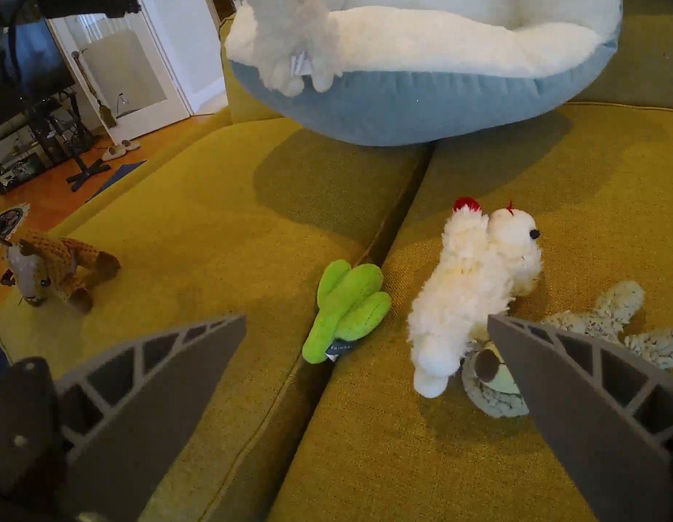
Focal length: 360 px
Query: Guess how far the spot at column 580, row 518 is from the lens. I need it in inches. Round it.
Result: 7
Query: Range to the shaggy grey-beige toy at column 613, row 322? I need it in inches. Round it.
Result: 8
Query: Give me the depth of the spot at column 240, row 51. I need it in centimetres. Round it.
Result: 41
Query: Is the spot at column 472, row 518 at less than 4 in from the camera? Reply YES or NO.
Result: NO
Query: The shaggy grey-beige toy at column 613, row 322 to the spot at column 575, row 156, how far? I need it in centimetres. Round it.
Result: 25
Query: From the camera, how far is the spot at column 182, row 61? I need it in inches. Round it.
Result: 121
